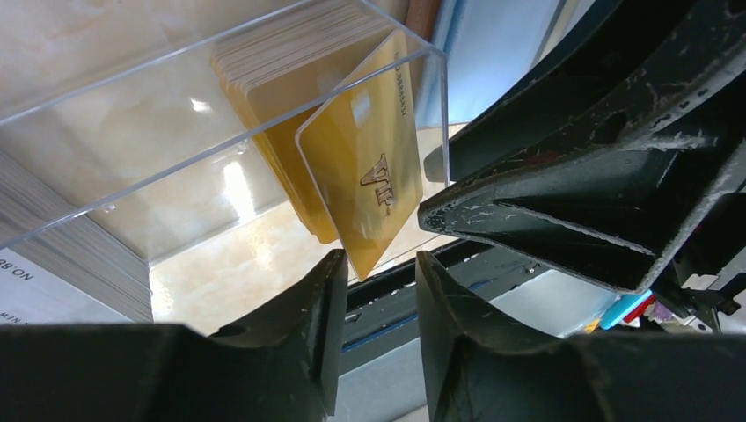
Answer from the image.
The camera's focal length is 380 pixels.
Query: Advance the TCP 3 centimeters along its approach direction: would it remain short of the yellow credit card @ (x=355, y=140)?
Result: No.
Query: distance left right from fingers to the yellow credit card @ (x=355, y=140)? I need it in cm. Reply in plain English.
Result: Seen from the wrist camera, the yellow credit card @ (x=355, y=140) is offset from the fingertips by 0.8 centimeters left.
